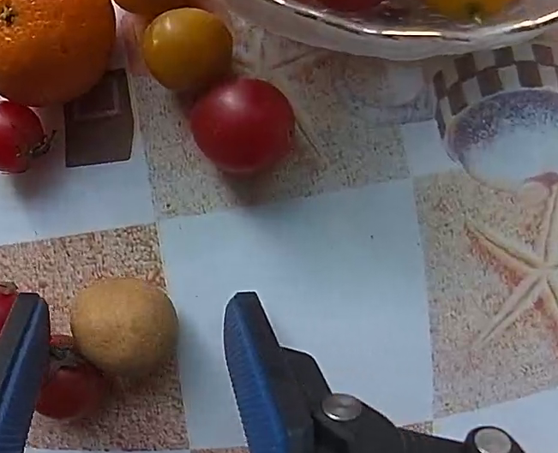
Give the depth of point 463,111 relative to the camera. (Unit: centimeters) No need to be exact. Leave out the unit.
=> 13
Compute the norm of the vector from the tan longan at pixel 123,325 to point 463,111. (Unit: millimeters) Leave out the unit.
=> 98
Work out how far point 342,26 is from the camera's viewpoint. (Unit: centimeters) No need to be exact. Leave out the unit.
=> 8
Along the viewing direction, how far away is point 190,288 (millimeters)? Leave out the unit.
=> 133
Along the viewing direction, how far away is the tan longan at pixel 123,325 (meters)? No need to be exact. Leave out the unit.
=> 0.11
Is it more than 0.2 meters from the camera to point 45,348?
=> No.
